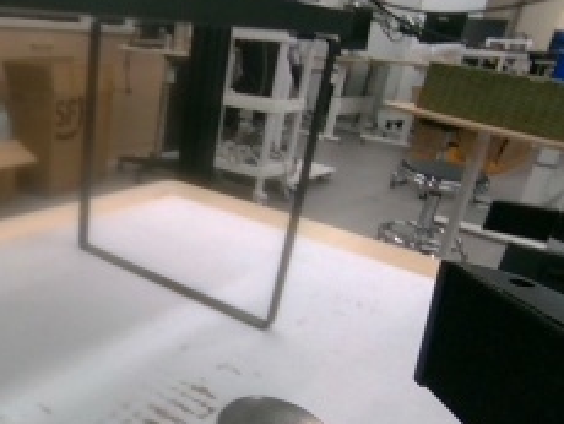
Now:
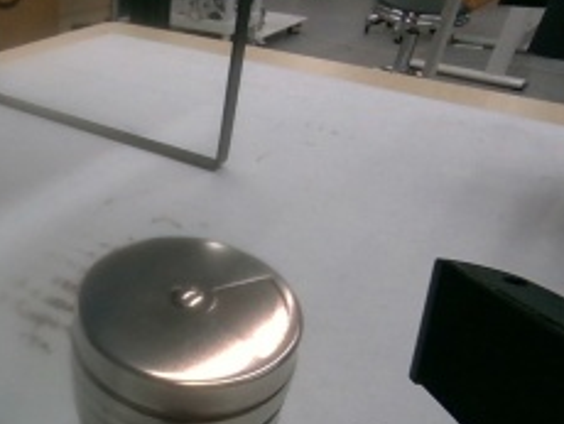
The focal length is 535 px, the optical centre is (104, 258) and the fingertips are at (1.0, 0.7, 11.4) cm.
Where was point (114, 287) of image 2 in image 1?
[236, 422]
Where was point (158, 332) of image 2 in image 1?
out of view
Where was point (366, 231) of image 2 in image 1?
[383, 391]
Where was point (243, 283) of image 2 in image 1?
out of view
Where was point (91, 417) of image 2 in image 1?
out of view
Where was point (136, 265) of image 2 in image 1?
[248, 412]
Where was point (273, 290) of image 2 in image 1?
out of view
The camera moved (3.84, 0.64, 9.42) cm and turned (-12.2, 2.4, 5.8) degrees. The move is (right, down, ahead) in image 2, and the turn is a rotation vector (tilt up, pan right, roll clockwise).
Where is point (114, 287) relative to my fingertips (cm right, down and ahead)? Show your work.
Same point in image 1: (236, 422)
Lens distortion: small
Without the rotation = (236, 422) rotated by (12.2, -2.4, -5.8) degrees = (217, 290)
Shift in x = 217 - 114 = 103 px
Pixels from centre = 217 - 104 = 113 px
Depth = (focal length * move right - pixels from centre * move ahead) / shift = (535 * 3.84 - 113 * 9.42) / 103 = (2054.4 - 1064.46) / 103 = 989.94 / 103 = 9.6 cm
Right of the camera = (x - centre x) * depth / focal length = (114 - 104) * 9.6 / 535 = 0.2 cm
Down from the camera = (y - centre y) * depth / focal length = (287 - 258) * 9.6 / 535 = 0.5 cm
Offset = (right, down, depth) - fingertips = (0.2, 0.5, 9.6) - (1.0, 0.7, 11.4) = (-0.8, -0.2, -1.8) cm
Between the fingers? yes
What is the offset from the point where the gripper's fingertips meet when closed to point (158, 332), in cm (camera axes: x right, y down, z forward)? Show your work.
Same point in image 1: out of view, so can't triangulate
Depth by eye ~ 8.7 cm
Right of the camera = (x - centre x) * depth / focal length = (158 - 104) * 8.7 / 535 = 0.9 cm
Down from the camera = (y - centre y) * depth / focal length = (332 - 258) * 8.7 / 535 = 1.2 cm
Offset = (right, down, depth) - fingertips = (0.9, 1.2, 8.7) - (1.0, 0.7, 11.4) = (-0.1, 0.5, -2.7) cm
Between the fingers? maybe
